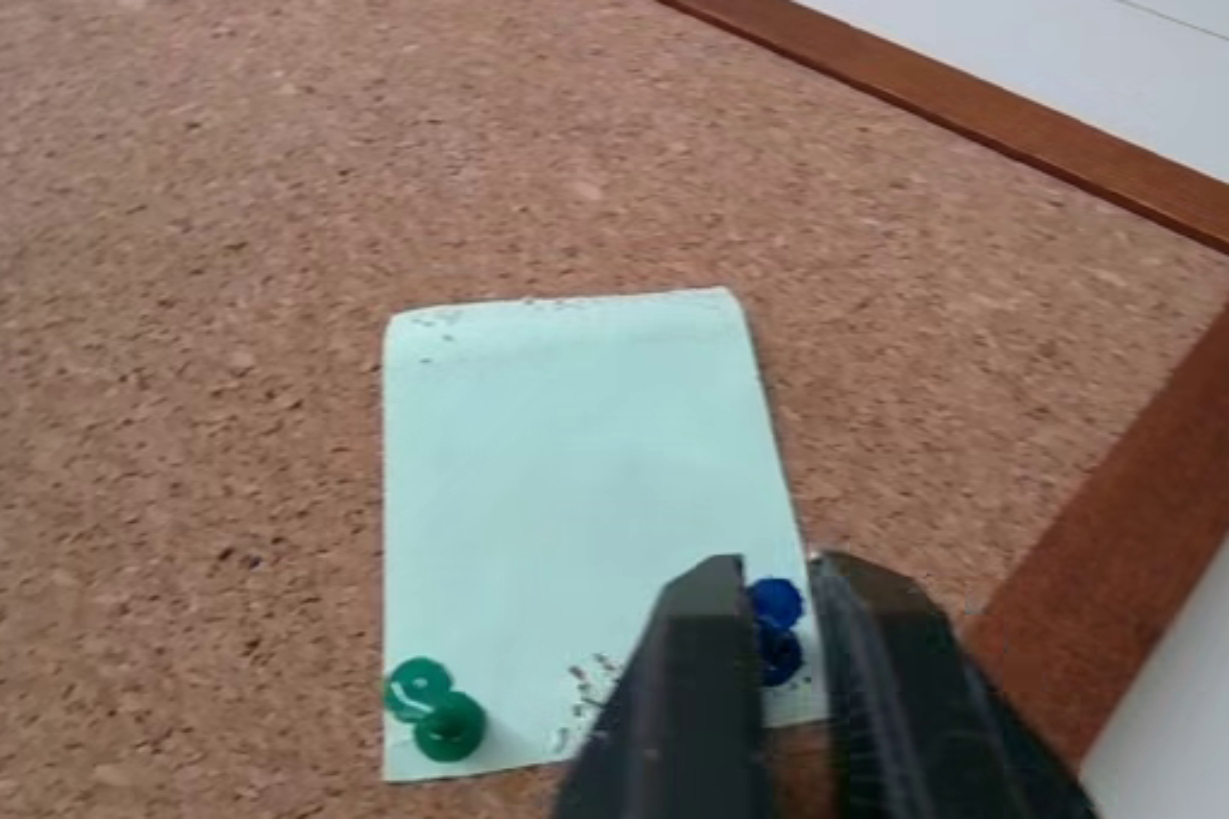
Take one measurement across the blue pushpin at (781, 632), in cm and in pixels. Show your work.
True span ≈ 1.1 cm
Opposite edges: (772, 580), (790, 679)
Span in the image = √((790 - 772)² + (679 - 580)²) = 101 px
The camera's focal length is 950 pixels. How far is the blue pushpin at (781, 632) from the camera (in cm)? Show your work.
Depth = focal length · true span / span in the image = 950 · 1.1 / 101 = 10.3 cm
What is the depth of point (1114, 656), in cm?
10.8
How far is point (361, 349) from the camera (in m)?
0.138
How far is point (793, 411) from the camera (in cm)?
13.3
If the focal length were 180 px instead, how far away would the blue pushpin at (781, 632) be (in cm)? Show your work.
Depth = focal length · true span / span in the image = 180 · 1.1 / 101 = 2.0 cm
